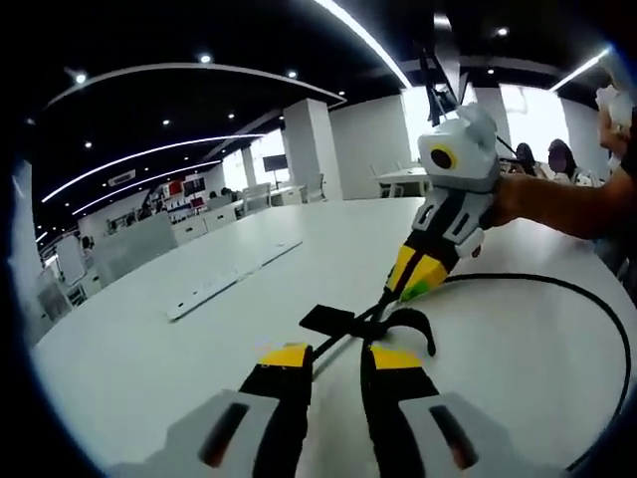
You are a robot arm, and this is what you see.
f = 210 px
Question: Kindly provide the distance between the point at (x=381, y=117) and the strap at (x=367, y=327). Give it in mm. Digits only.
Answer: 5276

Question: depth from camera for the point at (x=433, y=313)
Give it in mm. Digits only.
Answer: 168

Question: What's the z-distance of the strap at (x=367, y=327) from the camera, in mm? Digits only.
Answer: 167

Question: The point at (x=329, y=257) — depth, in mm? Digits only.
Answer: 329

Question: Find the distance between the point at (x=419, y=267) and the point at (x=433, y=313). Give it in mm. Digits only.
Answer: 45

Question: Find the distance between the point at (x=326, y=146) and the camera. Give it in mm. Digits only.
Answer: 4306

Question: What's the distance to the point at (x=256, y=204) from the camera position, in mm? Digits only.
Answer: 2521

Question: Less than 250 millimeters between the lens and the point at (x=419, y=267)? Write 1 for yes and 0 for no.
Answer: 1

